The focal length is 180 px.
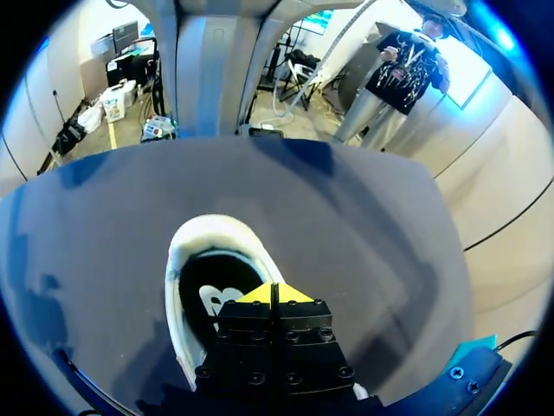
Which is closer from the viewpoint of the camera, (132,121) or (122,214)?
(122,214)

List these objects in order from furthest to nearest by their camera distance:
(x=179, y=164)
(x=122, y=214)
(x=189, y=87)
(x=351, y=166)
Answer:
(x=189, y=87)
(x=351, y=166)
(x=179, y=164)
(x=122, y=214)

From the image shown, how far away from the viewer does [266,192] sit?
25.5cm

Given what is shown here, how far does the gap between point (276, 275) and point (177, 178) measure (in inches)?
7.74

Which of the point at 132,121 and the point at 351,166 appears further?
the point at 132,121

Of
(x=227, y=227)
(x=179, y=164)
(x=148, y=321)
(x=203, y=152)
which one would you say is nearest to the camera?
(x=227, y=227)

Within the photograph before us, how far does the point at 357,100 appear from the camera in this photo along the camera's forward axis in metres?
1.08

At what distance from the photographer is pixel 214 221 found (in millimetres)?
90

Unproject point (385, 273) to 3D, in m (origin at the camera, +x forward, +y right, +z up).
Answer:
(0.247, 0.178, -0.099)

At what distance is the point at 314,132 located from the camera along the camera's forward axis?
1720 millimetres

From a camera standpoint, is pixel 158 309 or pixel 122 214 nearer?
pixel 158 309

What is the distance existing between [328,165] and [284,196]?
0.407 ft

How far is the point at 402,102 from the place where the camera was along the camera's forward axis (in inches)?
34.77

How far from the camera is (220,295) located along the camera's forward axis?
0.324ft

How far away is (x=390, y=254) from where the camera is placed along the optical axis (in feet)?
0.88

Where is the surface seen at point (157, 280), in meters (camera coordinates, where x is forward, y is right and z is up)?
(0.162, -0.129, -0.075)

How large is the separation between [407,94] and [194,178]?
4.624ft

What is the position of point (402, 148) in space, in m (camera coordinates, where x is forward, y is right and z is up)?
(1.469, 1.311, 0.656)

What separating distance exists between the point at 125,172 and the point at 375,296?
1.377 feet

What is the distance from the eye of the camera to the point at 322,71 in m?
1.64

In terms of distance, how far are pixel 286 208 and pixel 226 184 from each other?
0.09m

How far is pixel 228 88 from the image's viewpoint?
0.45 m

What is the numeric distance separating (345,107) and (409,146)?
3.934ft
